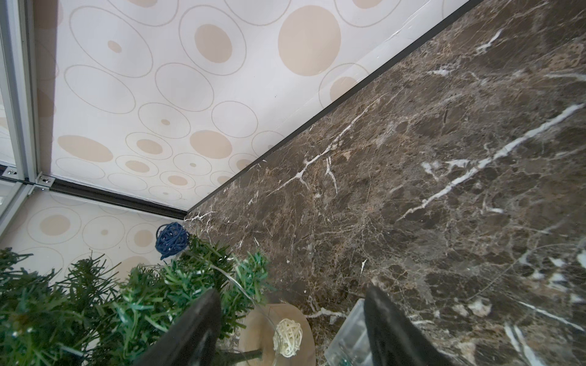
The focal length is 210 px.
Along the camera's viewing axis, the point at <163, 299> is 143 millimetres out.
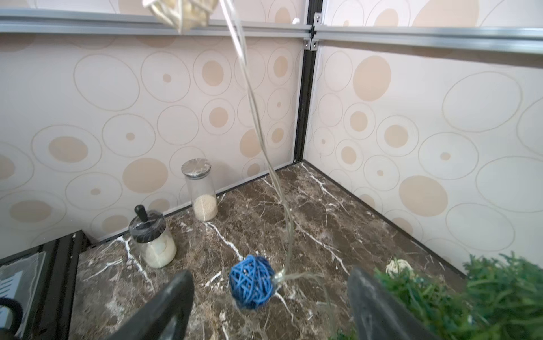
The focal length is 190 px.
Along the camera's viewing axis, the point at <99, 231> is 517 millimetres out.
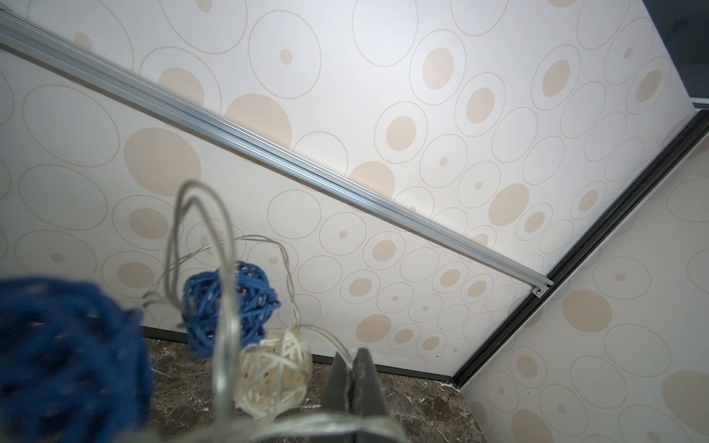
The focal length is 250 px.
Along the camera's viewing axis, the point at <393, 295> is 661 millimetres out.
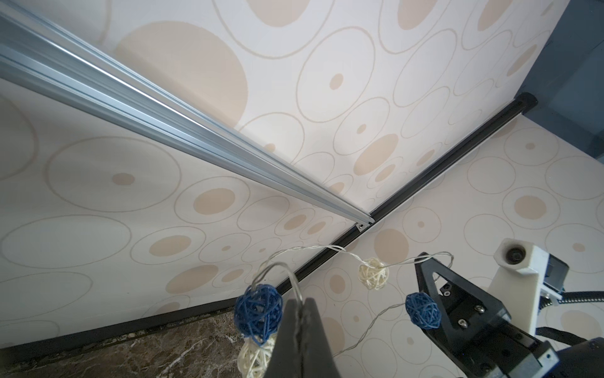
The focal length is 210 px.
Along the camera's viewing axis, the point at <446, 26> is 264 millimetres out.
